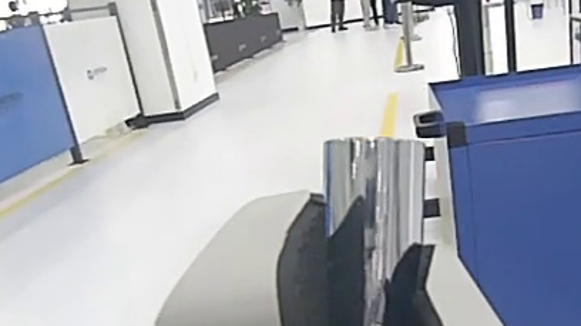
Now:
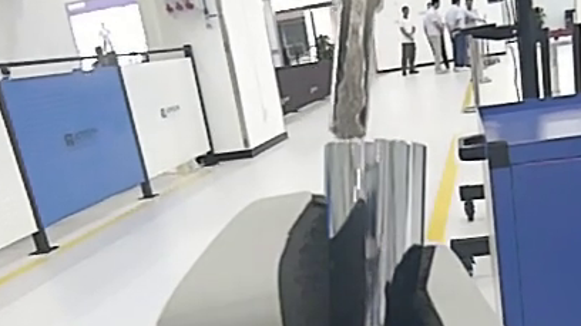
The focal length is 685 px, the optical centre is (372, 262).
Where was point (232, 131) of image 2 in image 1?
[162, 92]
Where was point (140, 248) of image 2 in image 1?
[74, 217]
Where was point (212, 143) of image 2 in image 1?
[142, 105]
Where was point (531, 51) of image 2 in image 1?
[467, 19]
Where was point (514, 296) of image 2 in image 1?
[473, 267]
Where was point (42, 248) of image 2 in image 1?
out of view
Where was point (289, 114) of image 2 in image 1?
[219, 73]
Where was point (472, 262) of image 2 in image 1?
hidden
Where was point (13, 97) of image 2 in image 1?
out of view
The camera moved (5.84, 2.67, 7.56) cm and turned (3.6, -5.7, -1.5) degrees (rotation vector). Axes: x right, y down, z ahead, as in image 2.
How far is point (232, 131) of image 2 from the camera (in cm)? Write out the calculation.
Match in image 1: (162, 92)
Lens distortion: small
With the camera's turn undone = (162, 92) rotated by (-3.6, 5.7, 1.5) degrees = (241, 136)
Shift in x = 241 − 232 = 9 px, too small to triangulate
Estimated depth ≈ 600.1 cm
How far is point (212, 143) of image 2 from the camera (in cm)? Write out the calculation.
Match in image 1: (142, 105)
Lens distortion: small
With the camera's turn undone = (142, 105) rotated by (-3.6, 5.7, 1.5) degrees = (221, 149)
Shift in x = 221 − 212 = 9 px, too small to triangulate
Estimated depth ≈ 612.3 cm
